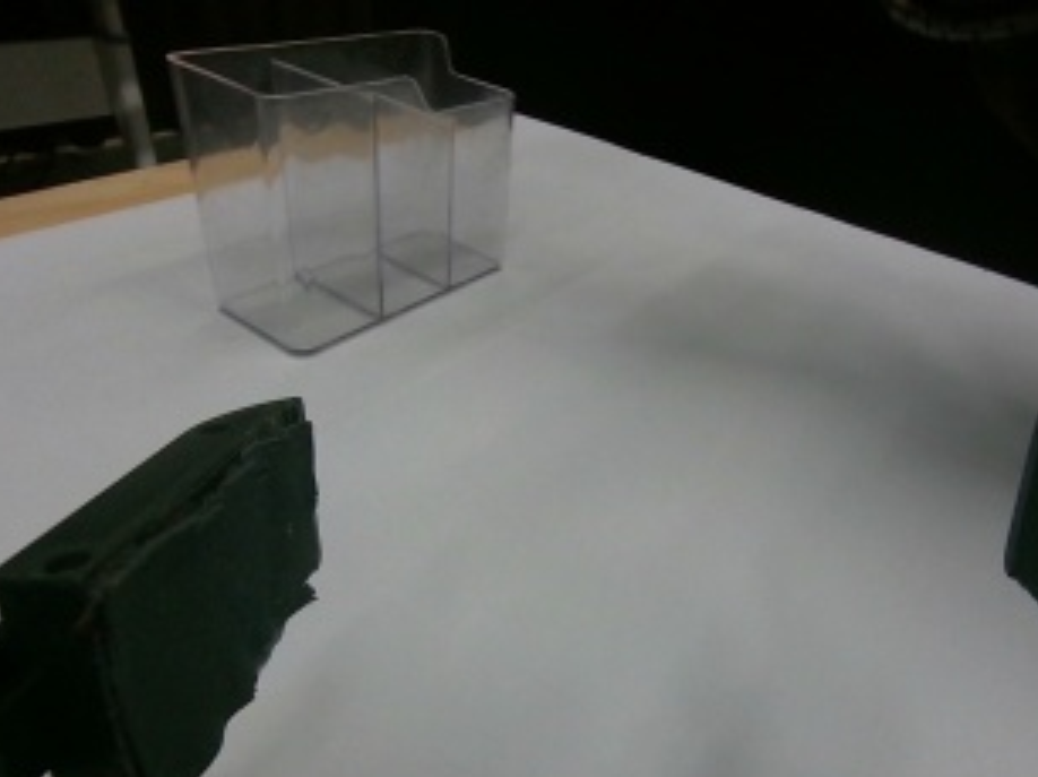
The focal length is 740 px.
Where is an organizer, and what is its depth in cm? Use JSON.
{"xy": [347, 144], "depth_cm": 27.0}
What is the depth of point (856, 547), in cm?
25.0
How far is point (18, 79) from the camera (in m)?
1.439
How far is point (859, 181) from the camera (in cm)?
52.1
